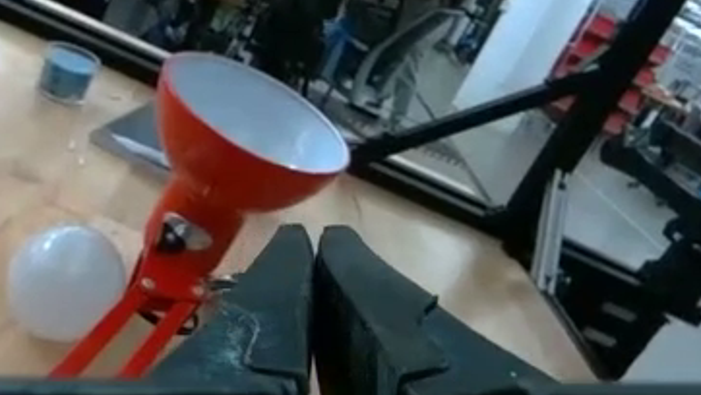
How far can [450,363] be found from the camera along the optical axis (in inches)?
2.52

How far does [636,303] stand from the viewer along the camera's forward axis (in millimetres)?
870

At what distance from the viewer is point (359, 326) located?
0.245ft

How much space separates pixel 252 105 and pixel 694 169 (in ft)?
2.089

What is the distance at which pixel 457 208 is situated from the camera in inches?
31.85

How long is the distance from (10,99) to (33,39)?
19.2 centimetres

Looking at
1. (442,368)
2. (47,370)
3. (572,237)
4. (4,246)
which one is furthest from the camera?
(572,237)

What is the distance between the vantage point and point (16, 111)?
1.626 ft

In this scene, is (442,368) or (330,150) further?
(330,150)

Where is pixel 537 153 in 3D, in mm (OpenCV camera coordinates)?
(221, -54, 795)

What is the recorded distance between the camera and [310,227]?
586 millimetres

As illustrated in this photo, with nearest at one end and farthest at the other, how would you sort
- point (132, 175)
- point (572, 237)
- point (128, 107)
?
point (132, 175)
point (128, 107)
point (572, 237)

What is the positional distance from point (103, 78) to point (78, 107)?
11.0 centimetres

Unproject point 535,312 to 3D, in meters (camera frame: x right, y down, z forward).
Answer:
(0.178, 0.112, 0.662)

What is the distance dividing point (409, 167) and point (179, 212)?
500mm

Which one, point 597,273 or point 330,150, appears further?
point 597,273

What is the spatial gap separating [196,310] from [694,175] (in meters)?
0.688

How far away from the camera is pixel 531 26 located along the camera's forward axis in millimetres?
3839

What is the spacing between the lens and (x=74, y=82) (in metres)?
0.534

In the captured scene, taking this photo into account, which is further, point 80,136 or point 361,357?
point 80,136

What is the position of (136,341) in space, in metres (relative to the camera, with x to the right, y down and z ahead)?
(-0.117, 0.079, 0.335)

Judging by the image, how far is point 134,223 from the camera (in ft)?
1.443

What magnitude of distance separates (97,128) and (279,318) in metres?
0.504
